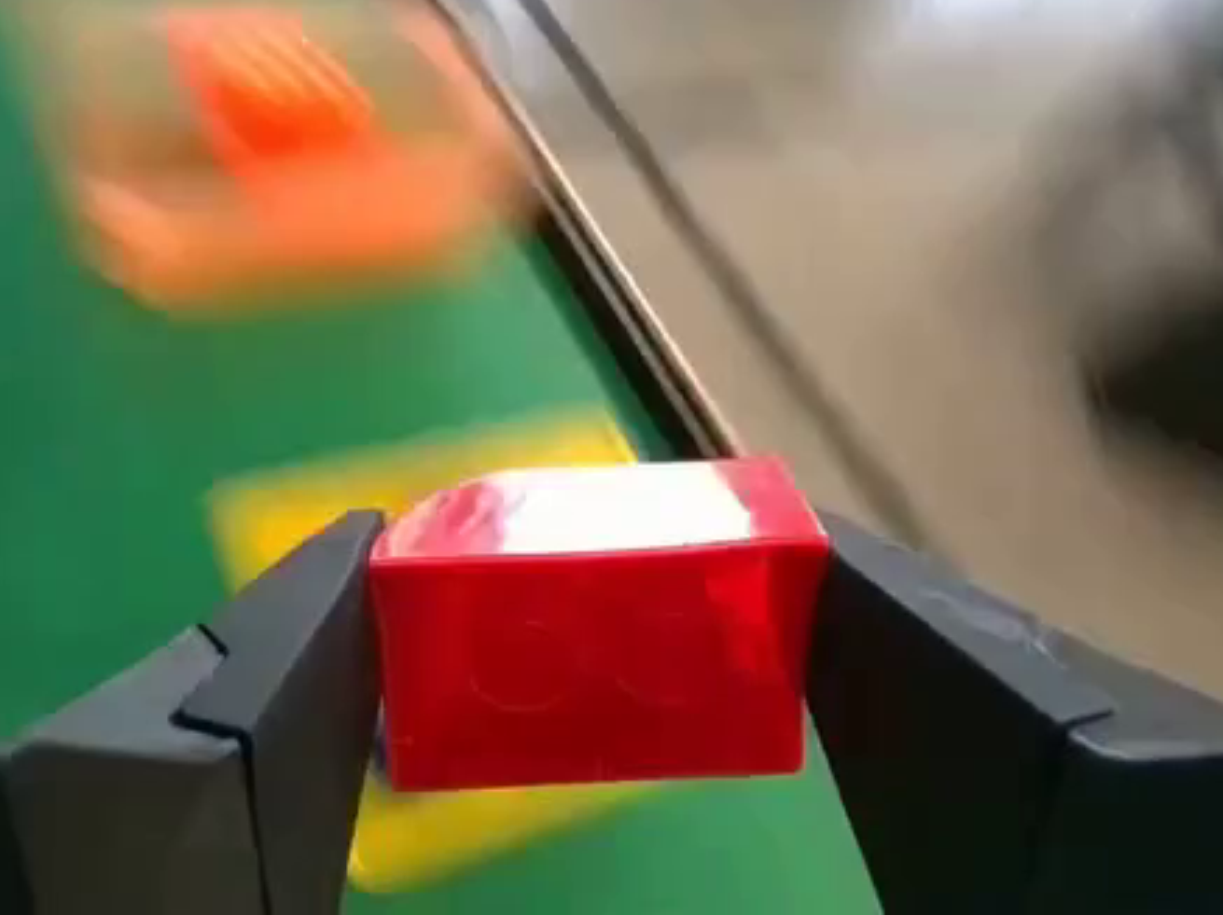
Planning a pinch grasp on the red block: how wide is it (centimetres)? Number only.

4.5

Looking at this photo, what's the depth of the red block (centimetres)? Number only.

9.1

